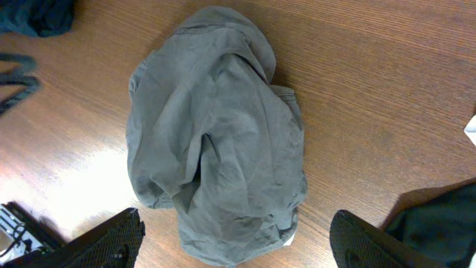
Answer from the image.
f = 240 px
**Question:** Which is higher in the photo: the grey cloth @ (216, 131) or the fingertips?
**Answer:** In the photo, the grey cloth @ (216, 131) appears higher than the fingertips.

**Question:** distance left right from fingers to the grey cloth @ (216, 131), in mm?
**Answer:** 22 mm left.

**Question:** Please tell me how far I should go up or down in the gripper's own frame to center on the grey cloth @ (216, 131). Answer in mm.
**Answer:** You'd move 33 mm down.

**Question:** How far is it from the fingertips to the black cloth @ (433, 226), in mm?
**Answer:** Something like 305 mm.

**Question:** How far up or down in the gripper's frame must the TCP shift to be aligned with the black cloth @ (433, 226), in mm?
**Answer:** The gripper should go 144 mm down.

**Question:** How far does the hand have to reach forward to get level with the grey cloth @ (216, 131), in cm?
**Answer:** Roughly 16.1 cm.

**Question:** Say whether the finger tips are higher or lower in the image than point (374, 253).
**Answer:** In the image, the finger tips appear higher than point (374, 253).

